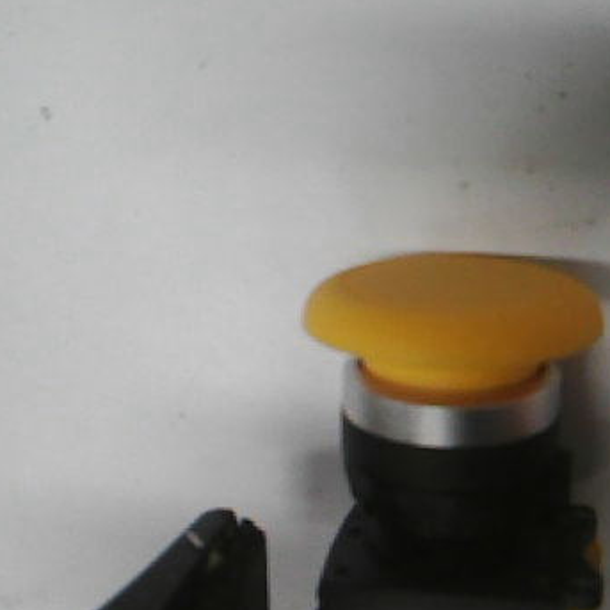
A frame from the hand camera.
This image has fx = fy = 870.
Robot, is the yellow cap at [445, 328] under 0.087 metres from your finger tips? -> Yes.
